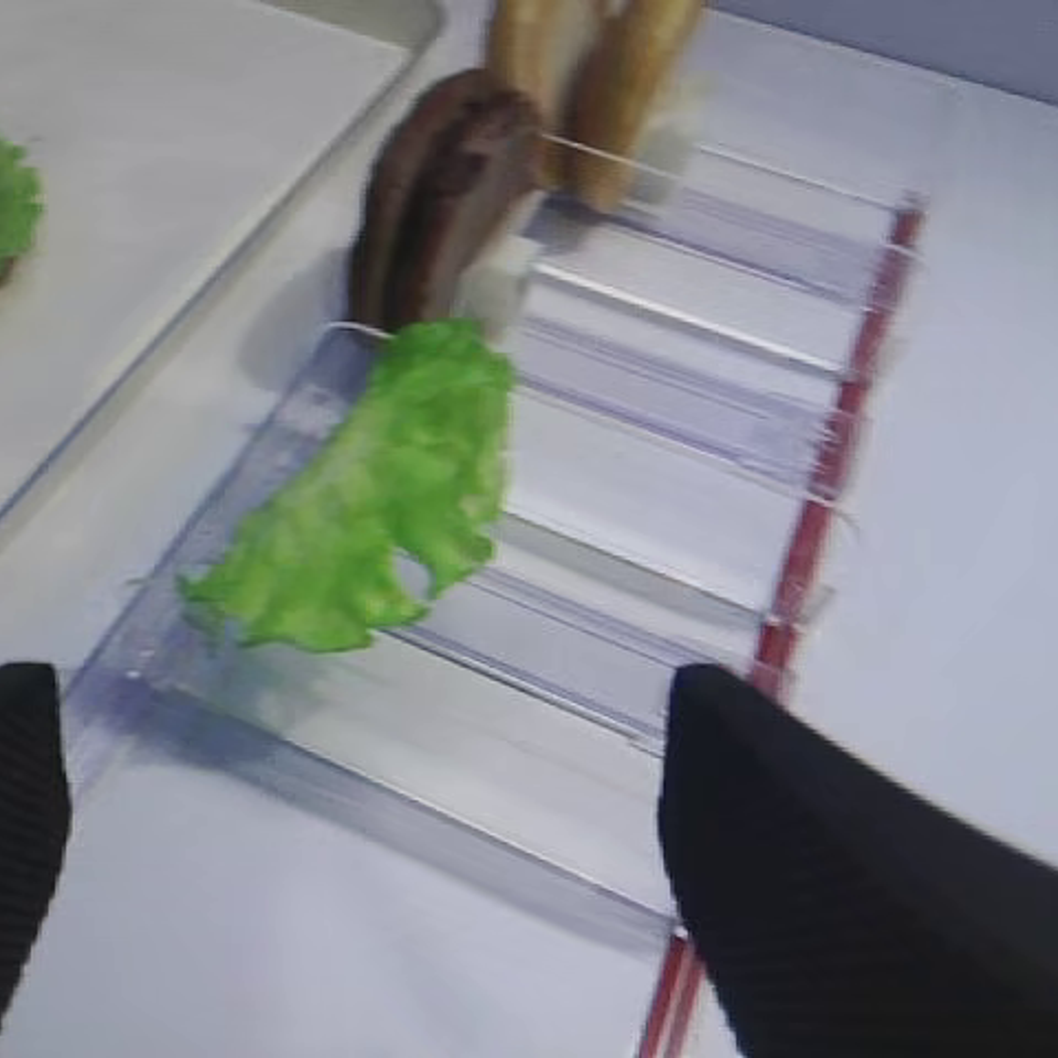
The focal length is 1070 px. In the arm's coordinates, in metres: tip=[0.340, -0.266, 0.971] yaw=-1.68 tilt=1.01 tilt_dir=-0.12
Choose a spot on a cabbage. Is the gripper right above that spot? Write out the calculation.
Cabbage: pixel (366, 494)
Going straight down, the gripper lands at: (347, 1023)
Error right in the image ≈ 0.002 m
Error up in the image ≈ 0.110 m
Image right, in the arm's axes = (cos(yaw), sin(yaw)) = (cos(-1.68), sin(-1.68)) = (-0.109, -0.994)
Image up, in the arm's axes = (-sin(yaw), cos(yaw)) = (0.994, -0.109)
Move = error right × image right + error up × image up = 0.002 × (-0.109, -0.994) + 0.110 × (0.994, -0.109) = (0.109, -0.014) m
Goal = tip + move = (0.340, -0.266) + (0.109, -0.014) = (0.449, -0.280) m
Distance to move = √(0.109² + (-0.014)²) = 0.110 m
Lined up (within 0.02 m)? 0.110 ≥ 0.02, so no
